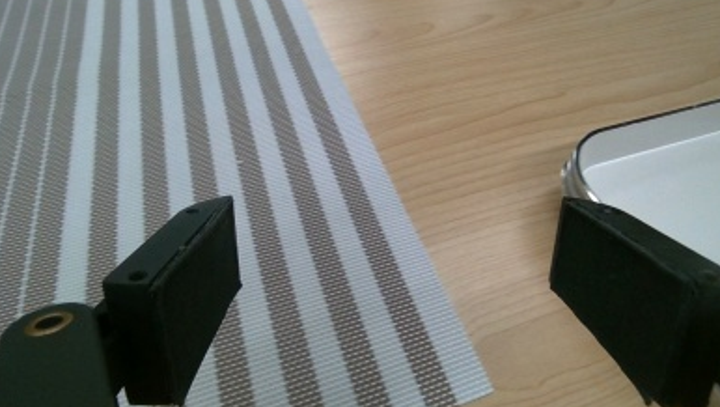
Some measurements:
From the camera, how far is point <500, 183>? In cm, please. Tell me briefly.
The range from the camera to point <500, 183> is 20.7 cm.
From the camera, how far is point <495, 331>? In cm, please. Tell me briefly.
The range from the camera to point <495, 331> is 16.1 cm.
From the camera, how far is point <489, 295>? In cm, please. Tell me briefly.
The range from the camera to point <489, 295> is 17.0 cm.
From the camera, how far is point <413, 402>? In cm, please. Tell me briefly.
The range from the camera to point <413, 402> is 14.4 cm.
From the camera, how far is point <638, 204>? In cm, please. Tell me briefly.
The range from the camera to point <638, 204> is 19.7 cm.
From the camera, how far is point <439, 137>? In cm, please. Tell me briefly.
The range from the camera to point <439, 137> is 22.4 cm.
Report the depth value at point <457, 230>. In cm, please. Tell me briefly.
The depth at point <457, 230> is 18.8 cm.
